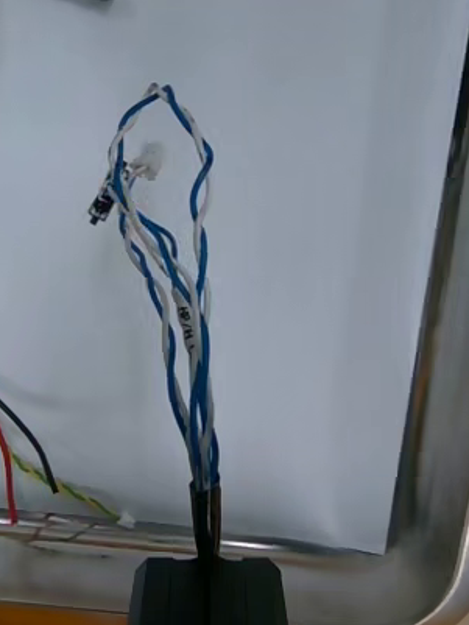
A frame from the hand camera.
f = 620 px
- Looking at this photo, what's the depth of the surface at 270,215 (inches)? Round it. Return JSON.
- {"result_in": 7}
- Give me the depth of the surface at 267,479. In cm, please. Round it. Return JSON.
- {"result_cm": 21}
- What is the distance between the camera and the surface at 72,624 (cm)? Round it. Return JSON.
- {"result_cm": 20}
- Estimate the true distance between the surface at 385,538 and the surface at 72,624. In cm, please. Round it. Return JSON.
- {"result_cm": 11}
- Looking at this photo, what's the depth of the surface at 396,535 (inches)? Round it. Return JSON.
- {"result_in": 8}
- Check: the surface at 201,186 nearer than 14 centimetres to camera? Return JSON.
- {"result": false}
